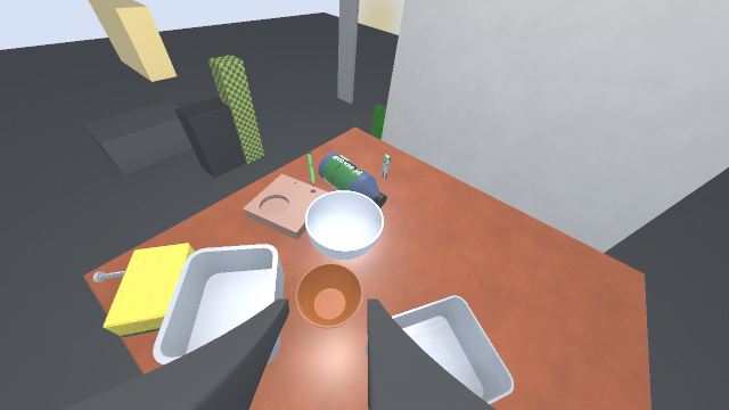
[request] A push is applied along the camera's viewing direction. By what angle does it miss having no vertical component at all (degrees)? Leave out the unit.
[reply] 46
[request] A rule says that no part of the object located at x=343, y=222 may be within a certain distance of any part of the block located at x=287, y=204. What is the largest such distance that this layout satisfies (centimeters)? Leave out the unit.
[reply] 1.7
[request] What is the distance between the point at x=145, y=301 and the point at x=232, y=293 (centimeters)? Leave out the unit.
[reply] 10.0
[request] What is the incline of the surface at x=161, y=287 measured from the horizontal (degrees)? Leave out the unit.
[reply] 0
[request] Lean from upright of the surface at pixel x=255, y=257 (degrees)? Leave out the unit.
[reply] 0
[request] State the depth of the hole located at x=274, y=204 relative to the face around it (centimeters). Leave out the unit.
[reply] 1.0
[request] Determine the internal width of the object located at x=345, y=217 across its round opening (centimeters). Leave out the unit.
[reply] 12.4
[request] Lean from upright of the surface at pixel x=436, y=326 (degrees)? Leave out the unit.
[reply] 90
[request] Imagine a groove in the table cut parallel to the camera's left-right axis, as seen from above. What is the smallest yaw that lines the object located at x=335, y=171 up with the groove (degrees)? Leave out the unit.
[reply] 42
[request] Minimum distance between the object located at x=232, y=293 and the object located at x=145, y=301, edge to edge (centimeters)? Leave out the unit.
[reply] 0.9
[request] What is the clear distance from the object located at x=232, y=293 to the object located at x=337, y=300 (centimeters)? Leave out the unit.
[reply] 2.4
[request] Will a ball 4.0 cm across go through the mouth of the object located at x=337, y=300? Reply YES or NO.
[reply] YES.
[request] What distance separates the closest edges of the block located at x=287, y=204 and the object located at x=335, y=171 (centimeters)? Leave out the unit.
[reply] 1.8
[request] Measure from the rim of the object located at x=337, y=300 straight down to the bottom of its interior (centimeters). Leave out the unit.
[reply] 3.8
